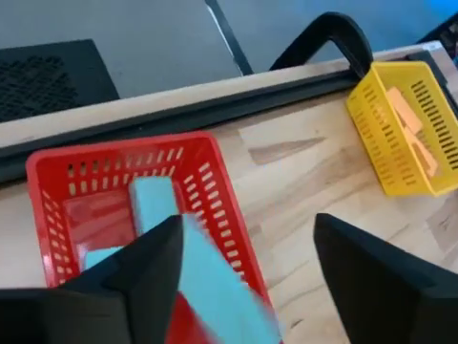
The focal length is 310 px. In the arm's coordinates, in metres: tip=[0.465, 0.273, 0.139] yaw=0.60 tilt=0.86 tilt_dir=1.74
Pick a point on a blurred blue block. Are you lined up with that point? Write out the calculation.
Blurred blue block: at (197, 258)
Where the gripper would land if it went straight down: (153, 271)
Gap right in the picture: about 0.017 m
Gap up in the picture: about 0.003 m
Picture right, in the arm's axes = (cos(yaw), sin(yaw)) = (cos(0.60), sin(0.60)) = (0.825, 0.565)
Picture up, in the arm's axes = (-sin(yaw), cos(yaw)) = (-0.565, 0.825)
Move = gap right * picture right + gap up * picture up = 0.017 * (0.825, 0.565) + 0.003 * (-0.565, 0.825) = (0.012, 0.012) m
Goal = tip + move = (0.465, 0.273) + (0.012, 0.012) = (0.477, 0.285) m
Length of the move = sqrt(0.012^2 + 0.012^2) = 0.017 m
Lined up (within 0.02 m)? 0.017 < 0.02, so yes
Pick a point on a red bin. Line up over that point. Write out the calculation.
Red bin: at (227, 206)
Where the gripper would land if it went straight down: (153, 271)
Gap right in the picture: about 0.034 m
Gap up in the picture: about 0.037 m
Picture right, in the arm's axes = (cos(yaw), sin(yaw)) = (cos(0.60), sin(0.60)) = (0.825, 0.565)
Picture up, in the arm's axes = (-sin(yaw), cos(yaw)) = (-0.565, 0.825)
Move = gap right * picture right + gap up * picture up = 0.034 * (0.825, 0.565) + 0.037 * (-0.565, 0.825) = (0.007, 0.050) m
Goal = tip + move = (0.465, 0.273) + (0.007, 0.050) = (0.472, 0.323) m
Length of the move = sqrt(0.007^2 + 0.050^2) = 0.050 m
Lined up to begin with (within 0.02 m)? 0.050 >= 0.02, so no
